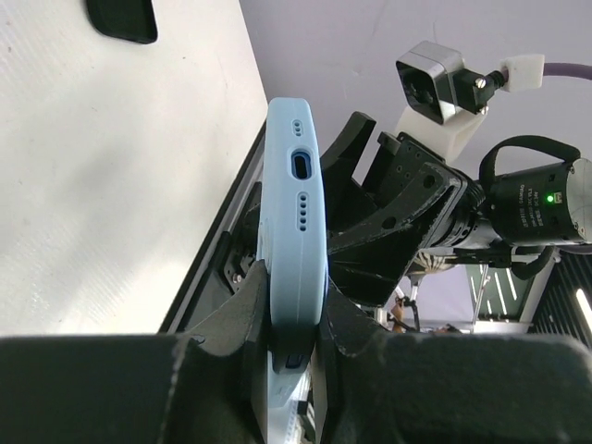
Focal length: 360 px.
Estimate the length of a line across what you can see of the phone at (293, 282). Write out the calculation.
True span: about 9.1 cm
Edges: (286, 98), (297, 383)
Span in pixels = sqrt((297 - 286)^2 + (383 - 98)^2) = 285 px
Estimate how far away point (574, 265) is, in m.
3.844
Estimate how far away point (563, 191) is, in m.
0.229
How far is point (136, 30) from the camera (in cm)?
33.6
